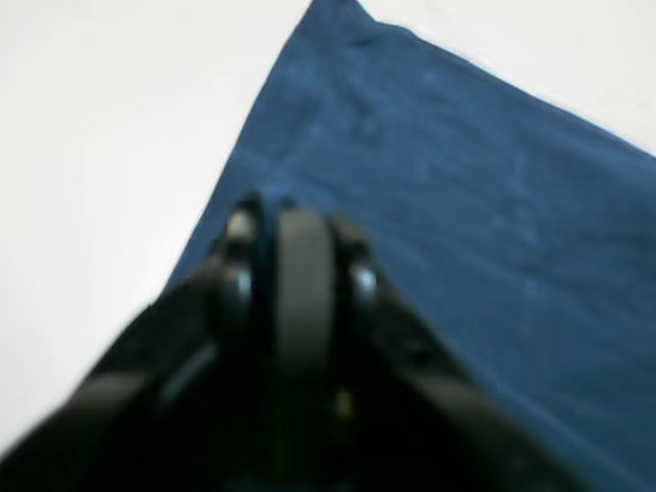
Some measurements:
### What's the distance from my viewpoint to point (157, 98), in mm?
It's about 274 millimetres away.

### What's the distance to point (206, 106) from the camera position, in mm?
Maybe 278 millimetres.

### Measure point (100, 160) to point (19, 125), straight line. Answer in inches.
1.3 inches or so.

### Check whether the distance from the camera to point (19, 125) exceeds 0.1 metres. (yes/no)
yes

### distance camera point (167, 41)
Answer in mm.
290 millimetres from the camera.

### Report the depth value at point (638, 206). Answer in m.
Around 0.311 metres.

